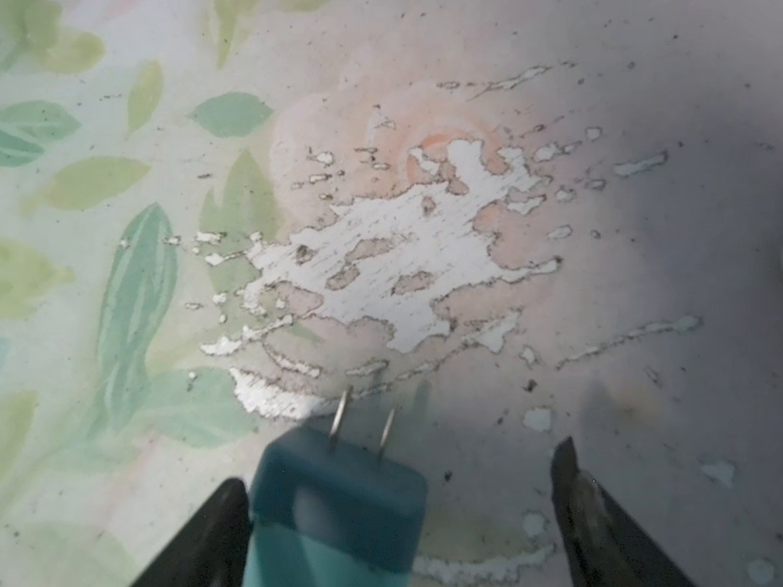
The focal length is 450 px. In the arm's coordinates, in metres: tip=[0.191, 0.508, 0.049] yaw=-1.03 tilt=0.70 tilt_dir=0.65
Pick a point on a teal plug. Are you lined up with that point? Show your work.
Teal plug: pixel (337, 514)
Where the gripper would land if it went straight down: (401, 482)
Offset right in the image ≈ -0.014 m
Offset up in the image ≈ -0.006 m
Image right, in the arm's axes = (cos(yaw), sin(yaw)) = (cos(-1.03), sin(-1.03)) = (0.515, -0.857)
Image up, in the arm's axes = (-sin(yaw), cos(yaw)) = (0.857, 0.515)
Move = offset right * image right + offset up * image up = -0.014 * (0.515, -0.857) + (-0.006) * (0.857, 0.515) = (-0.012, 0.009) m
Goal = tip + move = (0.191, 0.508) + (-0.012, 0.009) = (0.179, 0.517) m
Length of the move = sqrt((-0.012)^2 + 0.009^2) = 0.015 m
Lined up (within 0.02 m)? 0.015 < 0.02, so yes
